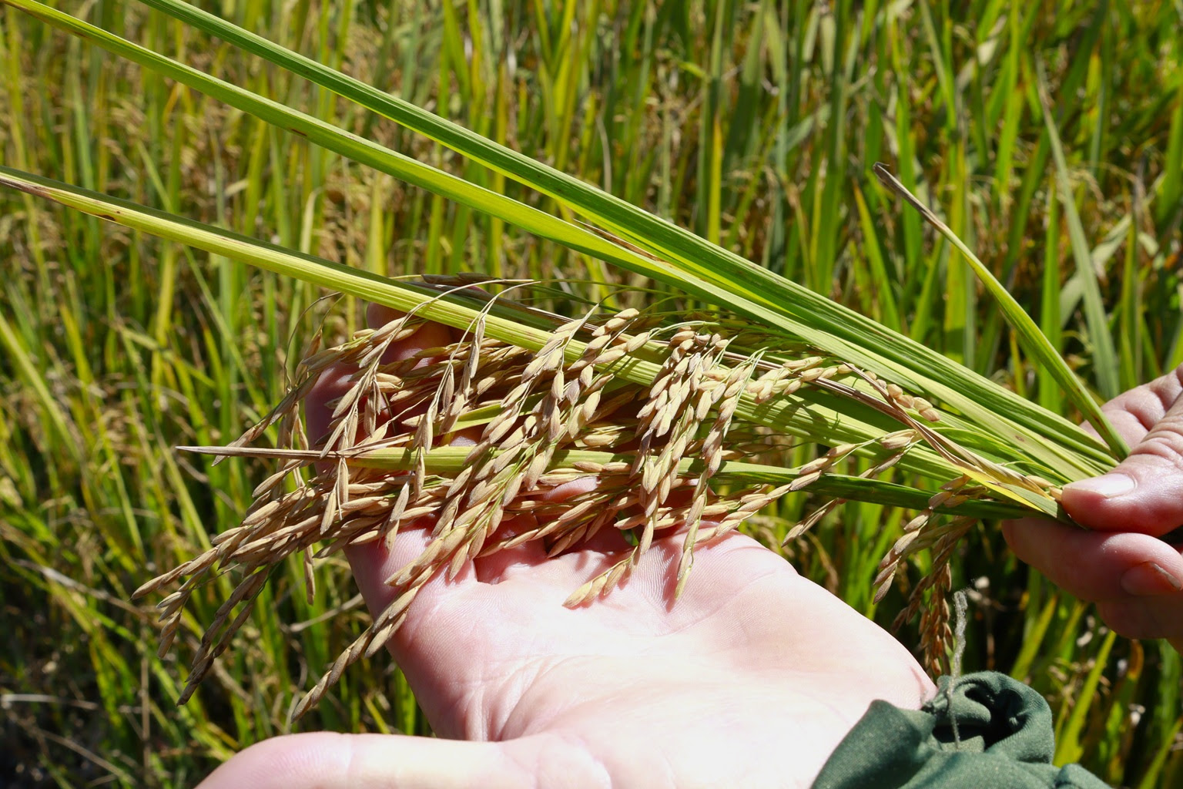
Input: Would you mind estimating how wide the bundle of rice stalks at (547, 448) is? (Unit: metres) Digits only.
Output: 0.068
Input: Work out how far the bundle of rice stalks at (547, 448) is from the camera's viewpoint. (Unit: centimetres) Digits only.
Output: 26.2
